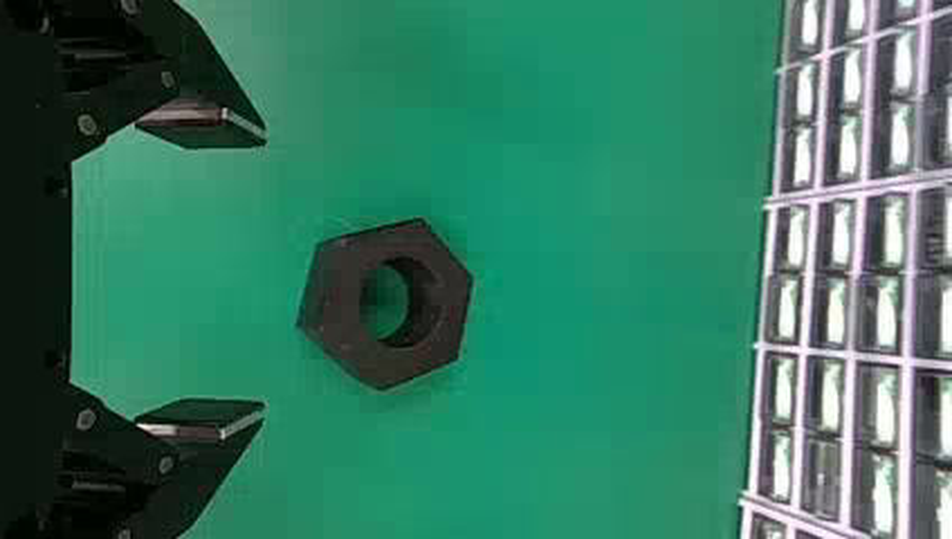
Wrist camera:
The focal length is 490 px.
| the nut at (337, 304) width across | 0.10 metres |
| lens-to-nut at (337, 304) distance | 0.25 metres |
